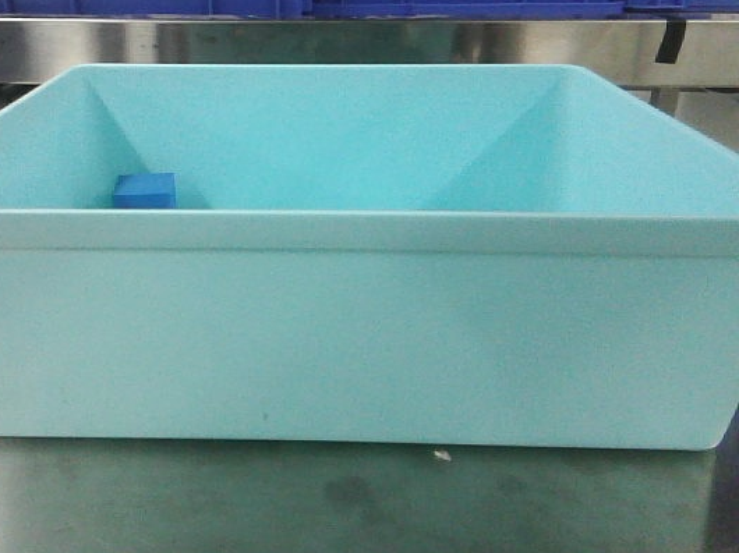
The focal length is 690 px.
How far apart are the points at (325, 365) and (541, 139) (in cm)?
27.1
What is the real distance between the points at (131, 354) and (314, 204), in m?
0.236
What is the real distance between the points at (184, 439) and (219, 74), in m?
0.250
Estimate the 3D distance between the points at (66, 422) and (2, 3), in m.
0.559
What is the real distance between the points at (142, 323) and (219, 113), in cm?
23.2
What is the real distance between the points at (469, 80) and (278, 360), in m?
0.262
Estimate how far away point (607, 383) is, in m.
0.247
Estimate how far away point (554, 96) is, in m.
0.437
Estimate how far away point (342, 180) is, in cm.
45.8
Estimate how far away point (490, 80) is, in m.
0.434
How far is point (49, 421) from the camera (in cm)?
26.3
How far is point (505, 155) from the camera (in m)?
0.449
